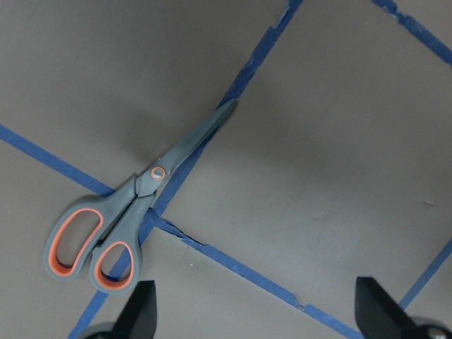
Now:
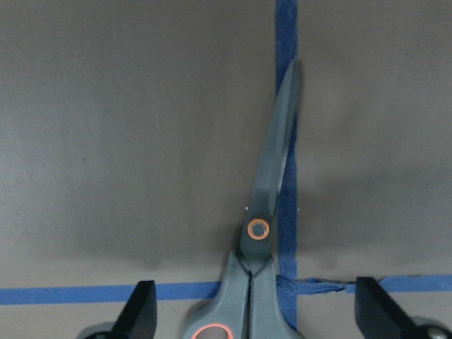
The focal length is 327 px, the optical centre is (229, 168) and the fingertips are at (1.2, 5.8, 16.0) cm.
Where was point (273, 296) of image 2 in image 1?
[141, 215]
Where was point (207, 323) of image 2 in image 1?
[92, 208]
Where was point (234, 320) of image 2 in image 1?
[109, 215]
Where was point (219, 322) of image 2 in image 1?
[100, 211]
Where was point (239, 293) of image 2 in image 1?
[123, 201]
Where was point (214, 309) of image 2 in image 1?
[101, 202]
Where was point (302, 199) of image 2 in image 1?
[193, 174]
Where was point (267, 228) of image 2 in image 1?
[163, 176]
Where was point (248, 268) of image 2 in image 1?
[137, 192]
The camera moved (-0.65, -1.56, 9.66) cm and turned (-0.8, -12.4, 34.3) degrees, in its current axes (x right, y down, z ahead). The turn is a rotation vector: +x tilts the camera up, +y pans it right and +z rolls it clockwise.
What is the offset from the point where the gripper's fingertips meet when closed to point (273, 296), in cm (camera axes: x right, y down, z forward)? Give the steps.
Same point in image 1: (141, 215)
Lens distortion: small
Without the rotation = (141, 215) rotated by (0.8, 12.4, -34.3) degrees = (249, 230)
Shift in y = 230 - 296 = -66 px
Pixels from centre = 230 - 168 = 62 px
Depth = (focal length * move down - pixels from centre * move ahead) / shift = (327 * (-1.56) - 62 * 9.66) / (-66) = (-510.12 - 598.92) / (-66) = -1109.04 / (-66) = 16.8 cm
Right of the camera = (x - centre x) * depth / focal length = (273 - 229) * 16.8 / 327 = 2.3 cm
Down from the camera = (y - centre y) * depth / focal length = (296 - 168) * 16.8 / 327 = 6.6 cm
Offset = (right, down, depth) - fingertips = (2.3, 6.6, 16.8) - (1.2, 5.8, 16.0) = (1.1, 0.8, 0.8) cm
Between the fingers? maybe
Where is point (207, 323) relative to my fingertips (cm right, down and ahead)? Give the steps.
Same point in image 1: (92, 208)
Lens distortion: small
Without the rotation = (92, 208) rotated by (0.8, 12.4, -34.3) degrees = (207, 248)
Shift in y = 248 - 323 = -75 px
Pixels from centre = 248 - 168 = 80 px
Depth = (focal length * move down - pixels from centre * move ahead) / shift = (327 * (-1.56) - 80 * 9.66) / (-75) = (-510.12 - 772.8) / (-75) = -1282.92 / (-75) = 17.1 cm
Right of the camera = (x - centre x) * depth / focal length = (207 - 229) * 17.1 / 327 = -1.2 cm
Down from the camera = (y - centre y) * depth / focal length = (323 - 168) * 17.1 / 327 = 8.1 cm
Offset = (right, down, depth) - fingertips = (-1.2, 8.1, 17.1) - (1.2, 5.8, 16.0) = (-2.4, 2.3, 1.1) cm
Between the fingers? no
